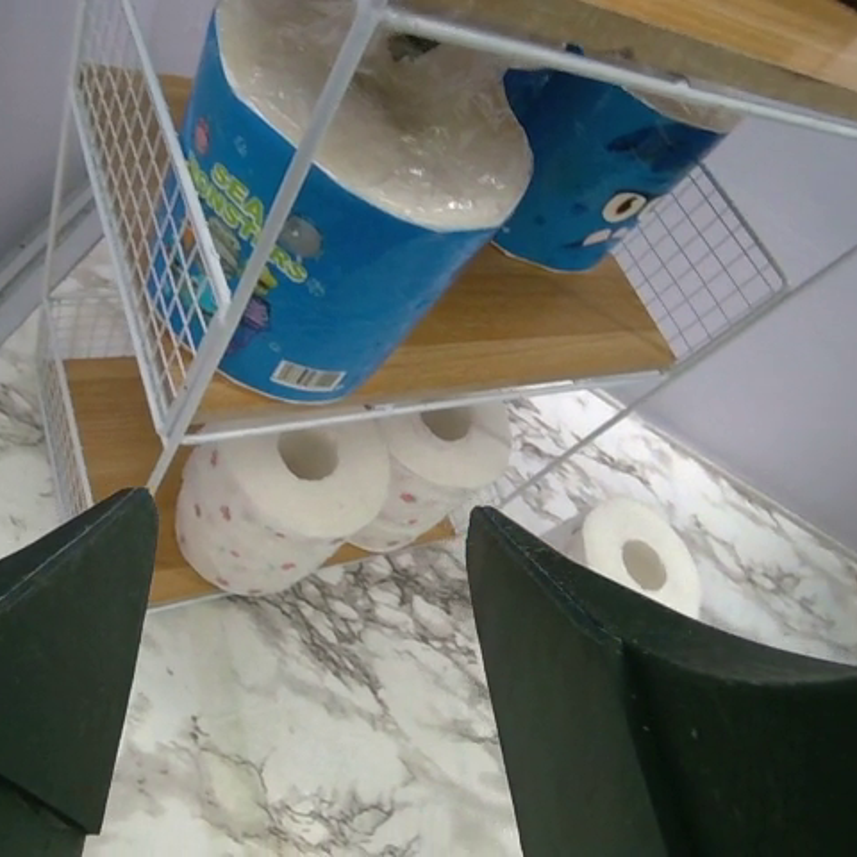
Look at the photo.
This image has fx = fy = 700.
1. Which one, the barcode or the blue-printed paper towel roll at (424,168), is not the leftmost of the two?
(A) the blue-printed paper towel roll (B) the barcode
(A)
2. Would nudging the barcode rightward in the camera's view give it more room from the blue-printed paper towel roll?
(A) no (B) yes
(A)
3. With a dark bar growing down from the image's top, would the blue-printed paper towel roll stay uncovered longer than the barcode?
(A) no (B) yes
(A)
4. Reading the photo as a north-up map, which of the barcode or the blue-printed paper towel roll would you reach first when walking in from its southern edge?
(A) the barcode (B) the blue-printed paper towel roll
(A)
